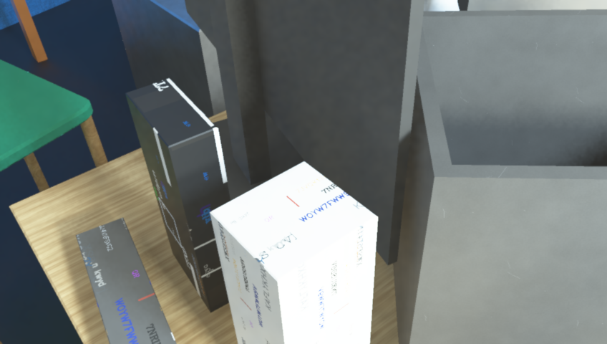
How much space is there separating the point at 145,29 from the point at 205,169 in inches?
45.61

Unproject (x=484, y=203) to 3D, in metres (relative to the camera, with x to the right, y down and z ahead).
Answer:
(0.095, 0.016, 0.285)

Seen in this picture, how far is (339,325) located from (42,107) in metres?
1.024

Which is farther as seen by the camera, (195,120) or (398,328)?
(398,328)

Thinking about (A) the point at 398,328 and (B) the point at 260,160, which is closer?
(A) the point at 398,328

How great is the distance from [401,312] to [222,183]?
174 mm

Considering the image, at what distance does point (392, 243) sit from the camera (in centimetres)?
37.6

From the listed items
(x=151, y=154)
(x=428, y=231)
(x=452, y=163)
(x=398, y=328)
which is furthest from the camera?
(x=452, y=163)

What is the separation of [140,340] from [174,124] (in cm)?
17.2

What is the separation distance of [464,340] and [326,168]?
0.165 m

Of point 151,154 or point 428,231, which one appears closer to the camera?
point 428,231

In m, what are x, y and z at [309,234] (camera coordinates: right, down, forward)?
(0.003, 0.034, 0.291)

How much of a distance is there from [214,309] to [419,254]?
0.224m

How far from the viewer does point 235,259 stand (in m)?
0.309

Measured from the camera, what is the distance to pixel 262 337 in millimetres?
336

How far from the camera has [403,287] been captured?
419 mm

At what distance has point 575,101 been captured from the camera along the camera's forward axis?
18.01 inches

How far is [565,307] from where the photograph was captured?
33.6cm

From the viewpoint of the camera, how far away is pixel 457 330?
360 mm

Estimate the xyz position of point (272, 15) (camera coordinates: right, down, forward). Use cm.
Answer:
(-2.6, -12.8, 44.4)

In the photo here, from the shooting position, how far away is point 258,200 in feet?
1.029

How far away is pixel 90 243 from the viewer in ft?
1.643

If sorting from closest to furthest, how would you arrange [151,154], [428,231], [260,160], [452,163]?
[428,231] < [151,154] < [452,163] < [260,160]
